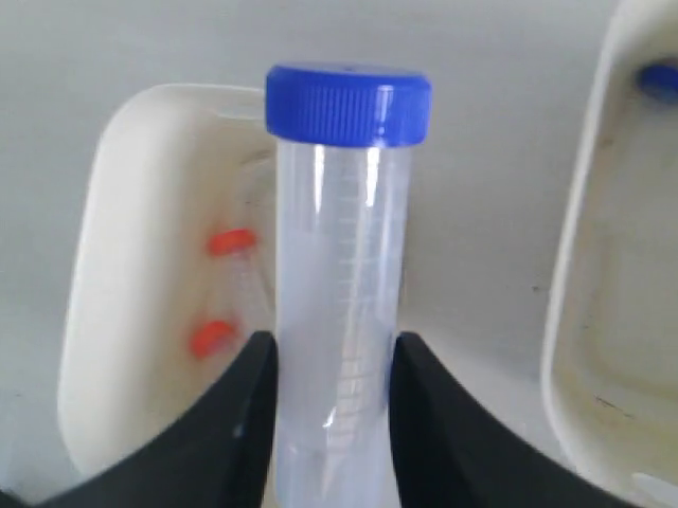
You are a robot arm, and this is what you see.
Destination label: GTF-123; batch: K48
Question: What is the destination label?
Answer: The destination label is GTF-123.

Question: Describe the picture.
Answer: Black gripper fingers hold a translucent tube with a blue cap above a grey surface, with a pale bin holding red-capped items on the left and another pale bin on the right.

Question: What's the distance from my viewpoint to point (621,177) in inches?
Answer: 13.4 in

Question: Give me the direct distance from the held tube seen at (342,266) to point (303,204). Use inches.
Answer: 0.7 in

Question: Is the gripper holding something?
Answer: Yes, the gripper is holding a capped plastic tube.

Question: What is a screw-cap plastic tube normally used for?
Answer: It is normally used to hold and store liquid or other samples, often in a lab.

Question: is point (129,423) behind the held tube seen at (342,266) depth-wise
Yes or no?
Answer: yes

